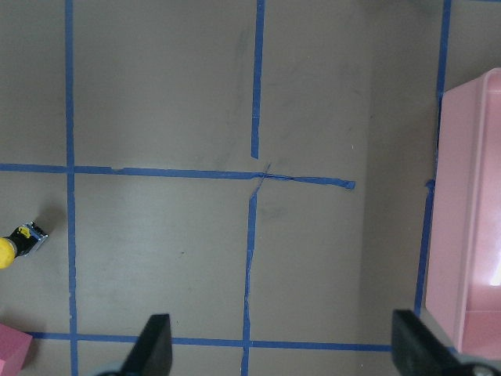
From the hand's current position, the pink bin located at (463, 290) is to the right.
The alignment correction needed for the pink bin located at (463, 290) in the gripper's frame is 22cm right and 8cm down.
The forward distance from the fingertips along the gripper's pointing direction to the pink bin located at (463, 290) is 23cm.
